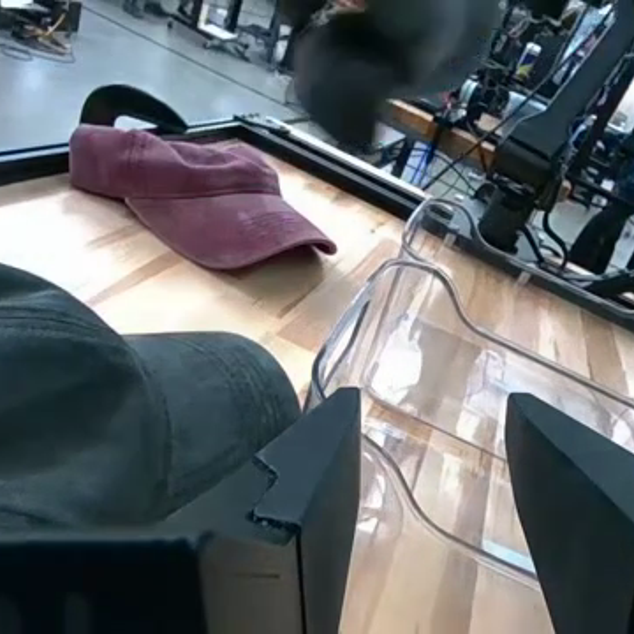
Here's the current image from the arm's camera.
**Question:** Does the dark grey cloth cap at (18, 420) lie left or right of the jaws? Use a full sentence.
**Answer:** To reach the dark grey cloth cap at (18, 420), the hand has to go left.

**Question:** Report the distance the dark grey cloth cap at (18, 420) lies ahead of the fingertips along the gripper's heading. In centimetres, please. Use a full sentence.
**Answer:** Counting only the direction the gripper points, the dark grey cloth cap at (18, 420) is ahead of the jaw tips by 8.4 centimetres.

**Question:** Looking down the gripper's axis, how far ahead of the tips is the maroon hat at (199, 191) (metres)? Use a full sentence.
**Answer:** The approach depth from the fingertips to the maroon hat at (199, 191) is about 0.386 metres.

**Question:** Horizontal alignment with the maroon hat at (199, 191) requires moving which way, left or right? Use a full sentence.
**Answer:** The maroon hat at (199, 191) is positioned to the gripper's left.

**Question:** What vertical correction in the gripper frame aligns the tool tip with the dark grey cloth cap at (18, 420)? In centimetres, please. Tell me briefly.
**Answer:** Go 4.9 centimetres down.

